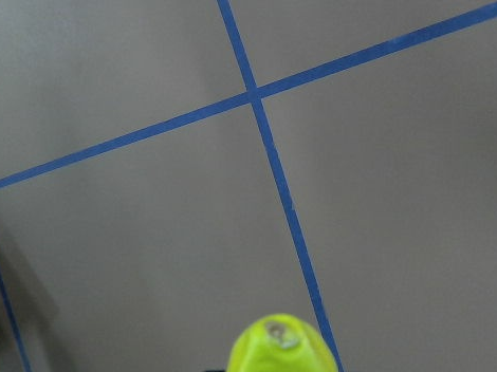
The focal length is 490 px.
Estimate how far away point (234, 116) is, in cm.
43.4
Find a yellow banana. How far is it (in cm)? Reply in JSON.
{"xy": [278, 352], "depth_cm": 11.5}
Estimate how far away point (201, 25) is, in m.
0.436
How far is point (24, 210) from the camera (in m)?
0.564
